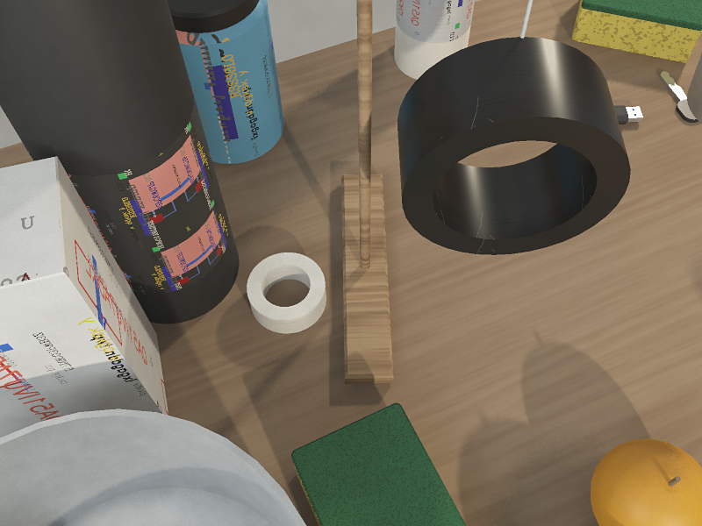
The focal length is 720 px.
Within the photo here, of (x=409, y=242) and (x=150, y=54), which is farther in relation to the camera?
(x=409, y=242)

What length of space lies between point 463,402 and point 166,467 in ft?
0.589

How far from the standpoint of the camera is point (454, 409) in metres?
0.438

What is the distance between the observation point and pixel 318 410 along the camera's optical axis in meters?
0.439

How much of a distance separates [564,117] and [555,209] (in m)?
0.079

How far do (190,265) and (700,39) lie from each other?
0.473 meters

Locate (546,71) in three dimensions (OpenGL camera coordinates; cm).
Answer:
(8.4, 8.2, -30.7)

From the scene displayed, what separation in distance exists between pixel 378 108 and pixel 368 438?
28.6cm

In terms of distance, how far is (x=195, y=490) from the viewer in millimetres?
411

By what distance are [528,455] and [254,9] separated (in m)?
0.321

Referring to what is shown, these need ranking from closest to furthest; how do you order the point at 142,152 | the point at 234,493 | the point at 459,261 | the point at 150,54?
1. the point at 150,54
2. the point at 142,152
3. the point at 234,493
4. the point at 459,261

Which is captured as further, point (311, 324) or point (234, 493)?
point (311, 324)

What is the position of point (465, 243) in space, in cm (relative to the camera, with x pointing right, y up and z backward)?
(6.0, 1.0, -37.2)

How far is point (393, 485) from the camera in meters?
0.377

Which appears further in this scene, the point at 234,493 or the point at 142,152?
the point at 234,493

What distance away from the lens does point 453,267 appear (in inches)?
19.38

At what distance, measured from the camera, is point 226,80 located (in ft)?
1.534

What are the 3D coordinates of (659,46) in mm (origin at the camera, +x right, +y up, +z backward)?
(252, 178, -585)

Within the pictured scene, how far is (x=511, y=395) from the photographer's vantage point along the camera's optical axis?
1.451 feet

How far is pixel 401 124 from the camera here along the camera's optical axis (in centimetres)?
34.8

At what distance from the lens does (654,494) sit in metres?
0.355

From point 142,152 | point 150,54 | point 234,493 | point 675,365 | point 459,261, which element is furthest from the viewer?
point 459,261

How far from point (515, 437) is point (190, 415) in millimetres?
198
